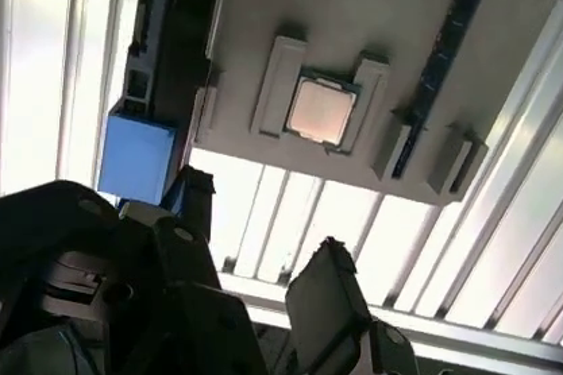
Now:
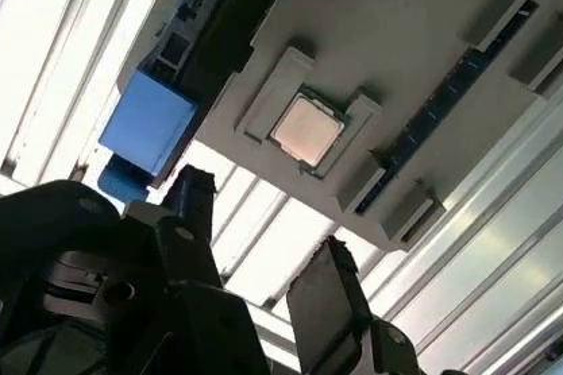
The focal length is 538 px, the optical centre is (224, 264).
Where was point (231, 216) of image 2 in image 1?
[274, 214]
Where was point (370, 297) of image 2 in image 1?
[439, 256]
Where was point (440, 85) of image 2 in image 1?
[444, 23]
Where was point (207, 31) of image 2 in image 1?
[162, 59]
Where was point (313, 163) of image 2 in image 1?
[337, 141]
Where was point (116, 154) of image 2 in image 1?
[118, 196]
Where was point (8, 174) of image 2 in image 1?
hidden
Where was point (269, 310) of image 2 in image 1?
hidden
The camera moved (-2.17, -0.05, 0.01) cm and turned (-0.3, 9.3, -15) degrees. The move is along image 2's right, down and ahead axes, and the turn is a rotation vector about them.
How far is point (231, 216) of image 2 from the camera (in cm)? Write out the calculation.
Match in image 1: (274, 214)
Lens distortion: small
Corrected for the turn = (274, 214) rotated by (0.3, -9.3, 15) degrees = (199, 215)
Disparity in x = 199 - 231 = -32 px
Pixels from centre = 199 - 224 = -25 px
Depth = (focal length * move right - pixels from centre * move ahead) / disparity = (538 * (-2.17) - (-25) * 0.01) / (-32) = (-1167.46 - (-0.25)) / (-32) = -1167.21 / (-32) = 36.5 cm
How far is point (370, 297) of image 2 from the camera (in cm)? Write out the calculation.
Match in image 1: (439, 256)
Lens distortion: small
Corrected for the turn = (439, 256) rotated by (0.3, -9.3, 15) degrees = (339, 296)
Disparity in x = 339 - 370 = -31 px
Pixels from centre = 339 - 224 = 115 px
Depth = (focal length * move right - pixels from centre * move ahead) / disparity = (538 * (-2.17) - 115 * 0.01) / (-31) = (-1167.46 - 1.15) / (-31) = -1168.61 / (-31) = 37.7 cm
